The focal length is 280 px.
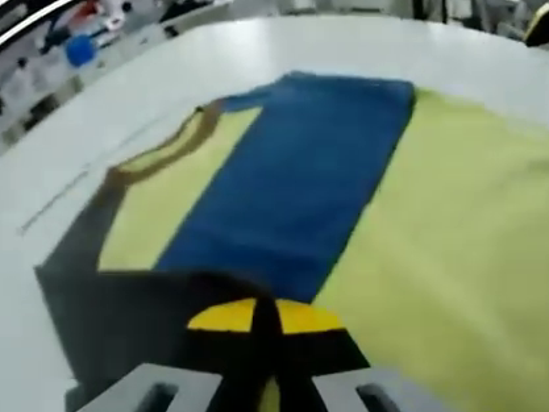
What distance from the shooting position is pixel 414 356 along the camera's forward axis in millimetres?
94

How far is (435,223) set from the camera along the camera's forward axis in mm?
134

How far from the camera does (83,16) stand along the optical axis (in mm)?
3804

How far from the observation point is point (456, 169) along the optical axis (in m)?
0.15

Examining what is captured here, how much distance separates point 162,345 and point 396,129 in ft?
0.66

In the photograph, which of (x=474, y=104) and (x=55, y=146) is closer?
(x=474, y=104)

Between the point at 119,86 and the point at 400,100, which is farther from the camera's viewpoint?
the point at 119,86

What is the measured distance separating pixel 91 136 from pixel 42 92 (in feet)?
6.30

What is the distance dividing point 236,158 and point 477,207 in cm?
17.0

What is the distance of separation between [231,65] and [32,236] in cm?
37.0

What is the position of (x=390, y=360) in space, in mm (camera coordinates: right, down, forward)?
(48, 64, 96)

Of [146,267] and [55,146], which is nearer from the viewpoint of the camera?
[146,267]

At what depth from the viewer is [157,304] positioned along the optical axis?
0.422 feet

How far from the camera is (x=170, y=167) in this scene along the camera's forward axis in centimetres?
22.1

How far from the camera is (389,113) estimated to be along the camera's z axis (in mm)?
199

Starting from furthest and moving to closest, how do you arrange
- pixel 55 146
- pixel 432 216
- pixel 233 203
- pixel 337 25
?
1. pixel 337 25
2. pixel 55 146
3. pixel 233 203
4. pixel 432 216

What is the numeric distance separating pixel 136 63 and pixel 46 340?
0.77 meters

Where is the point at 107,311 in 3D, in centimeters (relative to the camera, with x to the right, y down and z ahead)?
(-9.4, 6.3, 13.2)

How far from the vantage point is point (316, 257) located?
0.14m

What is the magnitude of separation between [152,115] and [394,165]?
0.993ft

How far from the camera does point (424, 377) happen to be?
86 millimetres

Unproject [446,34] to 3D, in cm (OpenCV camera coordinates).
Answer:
(30.4, -28.5, 34.7)

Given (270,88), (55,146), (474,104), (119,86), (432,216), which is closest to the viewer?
(432,216)
